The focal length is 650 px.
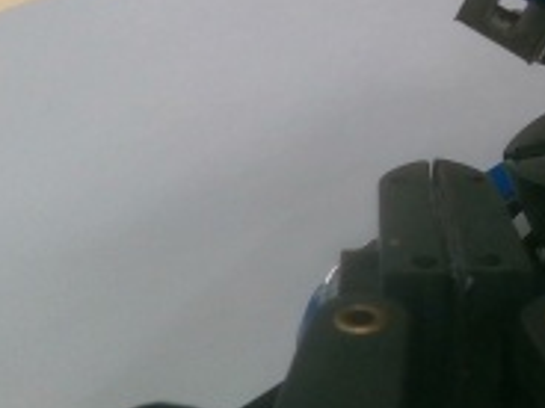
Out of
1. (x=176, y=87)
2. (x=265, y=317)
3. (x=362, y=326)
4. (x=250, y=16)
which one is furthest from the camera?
(x=250, y=16)

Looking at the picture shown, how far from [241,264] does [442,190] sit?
0.08 m

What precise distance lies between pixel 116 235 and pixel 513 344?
0.403ft

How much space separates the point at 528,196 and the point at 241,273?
0.08m

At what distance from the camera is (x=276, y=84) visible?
0.657 ft

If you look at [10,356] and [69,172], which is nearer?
[10,356]

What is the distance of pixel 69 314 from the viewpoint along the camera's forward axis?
0.15 meters

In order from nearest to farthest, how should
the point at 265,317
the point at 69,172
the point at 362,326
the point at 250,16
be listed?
the point at 362,326
the point at 265,317
the point at 69,172
the point at 250,16

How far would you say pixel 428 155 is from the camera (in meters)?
0.18

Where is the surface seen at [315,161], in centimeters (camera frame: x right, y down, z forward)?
(1.2, -1.2, 17.8)

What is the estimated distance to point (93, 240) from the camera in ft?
0.55

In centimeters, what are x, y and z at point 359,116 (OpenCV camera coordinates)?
(2.6, -2.6, 18.8)

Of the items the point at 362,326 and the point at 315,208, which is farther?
the point at 315,208

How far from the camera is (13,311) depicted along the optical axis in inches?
6.12

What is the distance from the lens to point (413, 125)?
0.18 metres

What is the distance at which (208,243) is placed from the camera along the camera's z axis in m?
0.16

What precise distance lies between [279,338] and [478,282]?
0.09 meters

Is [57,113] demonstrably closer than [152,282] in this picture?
No

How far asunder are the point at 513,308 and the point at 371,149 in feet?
0.40

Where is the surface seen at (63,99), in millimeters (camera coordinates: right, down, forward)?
(-62, -32, 203)

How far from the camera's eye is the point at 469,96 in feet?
0.62

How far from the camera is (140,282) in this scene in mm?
157
